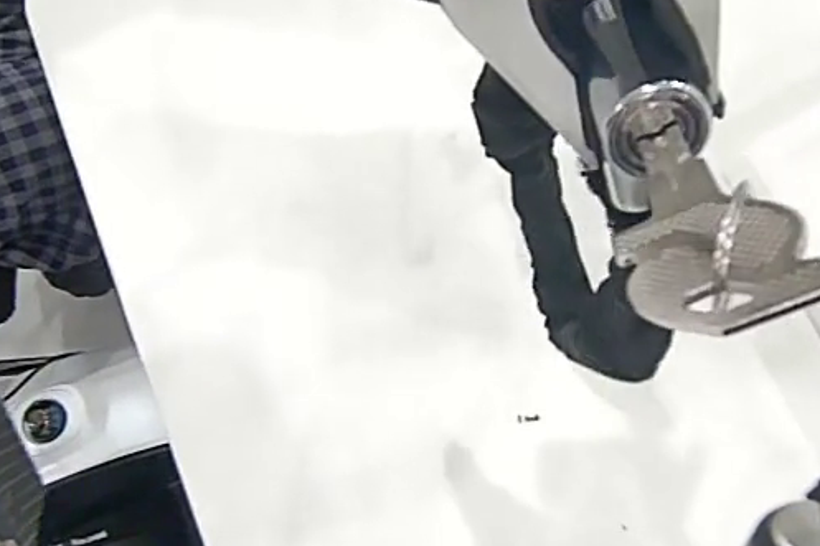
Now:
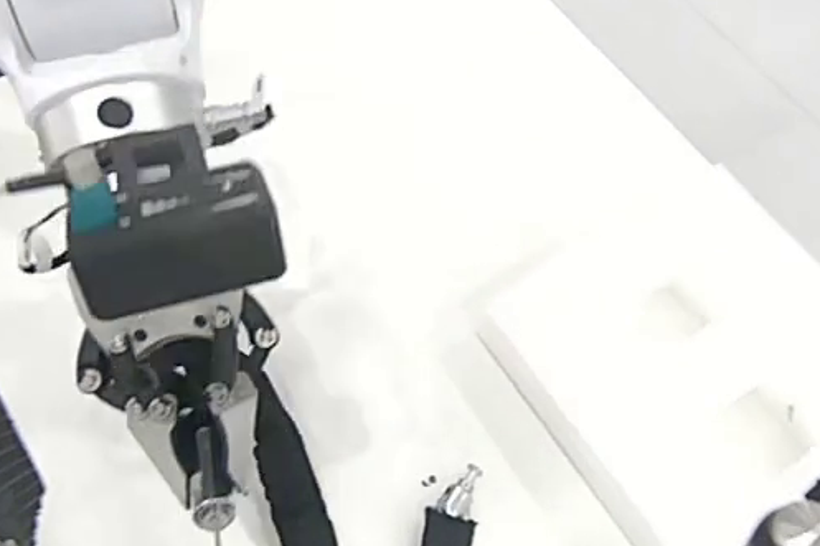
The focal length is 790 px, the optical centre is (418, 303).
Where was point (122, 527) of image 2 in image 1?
[323, 352]
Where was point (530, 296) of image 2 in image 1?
[788, 137]
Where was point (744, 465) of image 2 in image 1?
out of view
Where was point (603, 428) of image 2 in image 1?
out of view
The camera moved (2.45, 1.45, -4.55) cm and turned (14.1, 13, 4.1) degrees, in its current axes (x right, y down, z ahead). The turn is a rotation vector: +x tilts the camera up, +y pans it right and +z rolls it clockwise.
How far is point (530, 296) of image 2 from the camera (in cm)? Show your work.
Match in image 1: (788, 137)
Lens distortion: too large to triangulate
Estimated depth ≈ 51.2 cm
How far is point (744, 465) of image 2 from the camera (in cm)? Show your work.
Match in image 1: out of view, so can't triangulate
Estimated depth ≈ 47.1 cm
